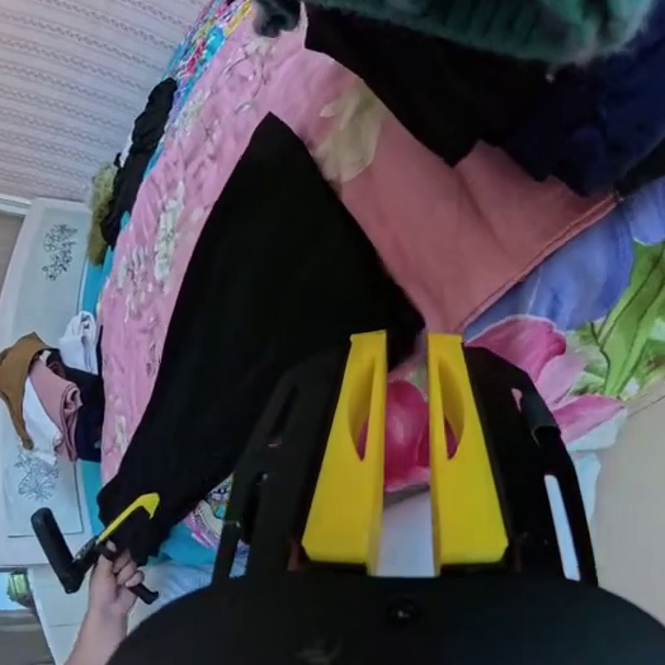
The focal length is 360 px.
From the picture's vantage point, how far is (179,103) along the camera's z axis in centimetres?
81.3

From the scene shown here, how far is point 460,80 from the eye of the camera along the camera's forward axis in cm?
9.3

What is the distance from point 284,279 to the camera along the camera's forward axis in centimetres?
25.6

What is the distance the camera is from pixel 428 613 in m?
0.04

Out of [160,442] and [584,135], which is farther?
[160,442]

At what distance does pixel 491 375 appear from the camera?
9.1 centimetres

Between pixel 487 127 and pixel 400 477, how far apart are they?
184mm

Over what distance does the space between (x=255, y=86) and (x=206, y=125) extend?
0.477 feet

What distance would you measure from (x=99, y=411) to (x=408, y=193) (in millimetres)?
1028

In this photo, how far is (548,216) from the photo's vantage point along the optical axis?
12.6 cm

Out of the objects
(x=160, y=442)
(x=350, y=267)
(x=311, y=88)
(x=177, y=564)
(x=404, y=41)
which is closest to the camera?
(x=404, y=41)

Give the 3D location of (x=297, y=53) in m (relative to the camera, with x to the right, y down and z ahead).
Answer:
(-0.053, -0.305, 0.330)

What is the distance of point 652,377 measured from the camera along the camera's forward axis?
141 mm

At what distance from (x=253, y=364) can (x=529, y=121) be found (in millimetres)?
242

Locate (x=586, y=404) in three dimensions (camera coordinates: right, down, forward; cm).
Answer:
(13.5, 3.9, 15.6)

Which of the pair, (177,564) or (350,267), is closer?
(350,267)

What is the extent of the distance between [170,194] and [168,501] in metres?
0.49

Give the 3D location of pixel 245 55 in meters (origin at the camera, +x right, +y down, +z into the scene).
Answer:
(-0.153, -0.417, 0.451)

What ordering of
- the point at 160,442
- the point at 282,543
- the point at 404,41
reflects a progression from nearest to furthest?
the point at 282,543
the point at 404,41
the point at 160,442

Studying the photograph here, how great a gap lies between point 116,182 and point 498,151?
1.42m

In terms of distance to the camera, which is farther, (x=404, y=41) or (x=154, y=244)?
(x=154, y=244)

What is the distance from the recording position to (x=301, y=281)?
243mm

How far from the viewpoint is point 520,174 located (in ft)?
0.44
